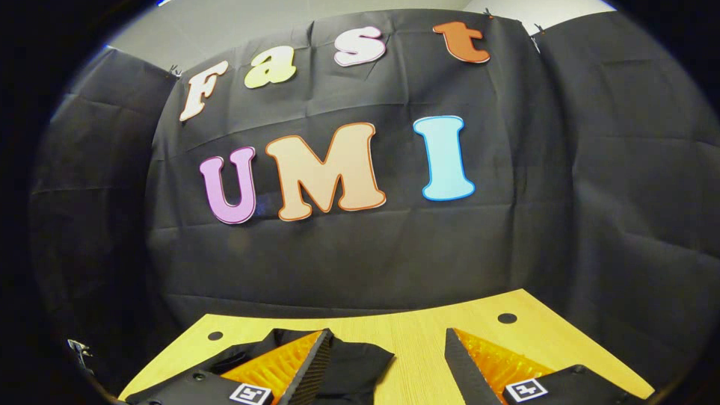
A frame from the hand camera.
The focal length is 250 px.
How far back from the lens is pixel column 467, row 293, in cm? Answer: 68.8
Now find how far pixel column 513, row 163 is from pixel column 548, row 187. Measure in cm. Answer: 16.5
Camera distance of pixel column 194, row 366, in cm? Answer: 34.6
